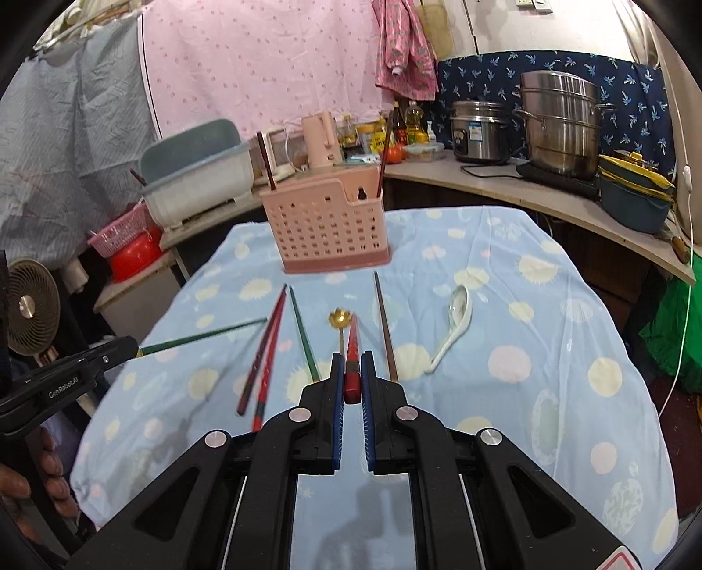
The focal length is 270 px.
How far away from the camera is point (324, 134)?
976 mm

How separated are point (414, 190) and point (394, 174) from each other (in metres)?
0.14

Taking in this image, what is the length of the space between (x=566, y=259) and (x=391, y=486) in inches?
15.54

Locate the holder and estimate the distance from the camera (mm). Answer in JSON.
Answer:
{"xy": [329, 224], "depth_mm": 398}

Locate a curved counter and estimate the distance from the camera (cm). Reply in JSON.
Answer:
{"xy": [549, 193], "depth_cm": 56.3}

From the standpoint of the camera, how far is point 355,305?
36.0cm

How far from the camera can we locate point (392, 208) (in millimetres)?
1142

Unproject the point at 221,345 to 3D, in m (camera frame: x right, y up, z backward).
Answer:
(-0.178, -0.069, -0.335)

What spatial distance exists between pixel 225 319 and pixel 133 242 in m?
0.71

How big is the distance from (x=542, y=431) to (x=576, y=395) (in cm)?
5.4

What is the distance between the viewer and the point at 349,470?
18.2 cm

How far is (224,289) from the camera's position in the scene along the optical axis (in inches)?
18.10

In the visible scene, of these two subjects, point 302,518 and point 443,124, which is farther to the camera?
point 443,124

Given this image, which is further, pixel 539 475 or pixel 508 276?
pixel 508 276

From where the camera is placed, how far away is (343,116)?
1143mm

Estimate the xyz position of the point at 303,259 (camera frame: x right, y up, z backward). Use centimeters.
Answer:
(-8.2, 5.9, -44.4)

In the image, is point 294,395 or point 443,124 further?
point 443,124

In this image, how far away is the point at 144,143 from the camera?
70.4cm

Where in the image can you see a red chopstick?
(352, 342)

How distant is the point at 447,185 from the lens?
0.71 meters
